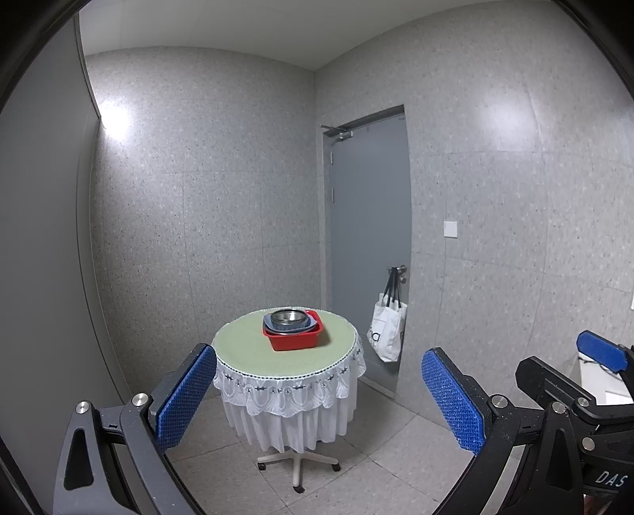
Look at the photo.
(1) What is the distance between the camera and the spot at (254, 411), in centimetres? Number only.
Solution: 71.7
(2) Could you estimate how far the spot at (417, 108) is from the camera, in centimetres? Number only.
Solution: 114.7
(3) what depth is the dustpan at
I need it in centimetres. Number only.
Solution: Not in view
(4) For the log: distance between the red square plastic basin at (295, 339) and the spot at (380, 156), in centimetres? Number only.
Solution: 133.9
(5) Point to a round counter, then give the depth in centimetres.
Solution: (242, 348), 89.2cm
